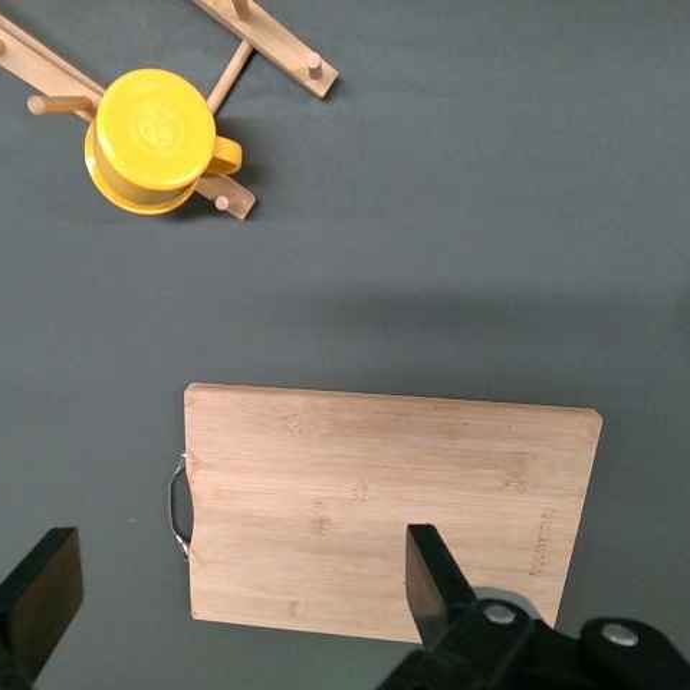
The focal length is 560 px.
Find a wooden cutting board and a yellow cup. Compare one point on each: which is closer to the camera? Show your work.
Wooden cutting board: pixel (309, 480), depth ≈ 47.0 cm
Yellow cup: pixel (153, 140), depth ≈ 31.0 cm
Depths: 31.0 < 47.0
Closer to the camera: yellow cup
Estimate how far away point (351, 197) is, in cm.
41.1
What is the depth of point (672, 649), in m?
0.095
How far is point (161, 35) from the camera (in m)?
0.390
